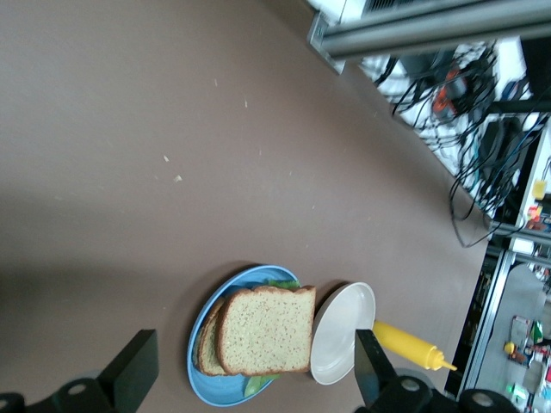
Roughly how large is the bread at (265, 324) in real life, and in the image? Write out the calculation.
Physical span: about 12.1 cm
Endpoints: (264, 375), (266, 286)
Apparent span = sqrt((266 - 264)^2 + (375 - 286)^2) = 89 px
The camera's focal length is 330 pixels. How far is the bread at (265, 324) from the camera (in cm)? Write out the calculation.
Distance = focal length * physical span / apparent span = 330 * 12.1 / 89 = 44.9 cm
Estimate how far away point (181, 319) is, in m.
0.40
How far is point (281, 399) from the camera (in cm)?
56.6
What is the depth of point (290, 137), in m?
0.46
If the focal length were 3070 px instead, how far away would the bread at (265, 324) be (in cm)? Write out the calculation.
Distance = focal length * physical span / apparent span = 3070 * 12.1 / 89 = 417.4 cm
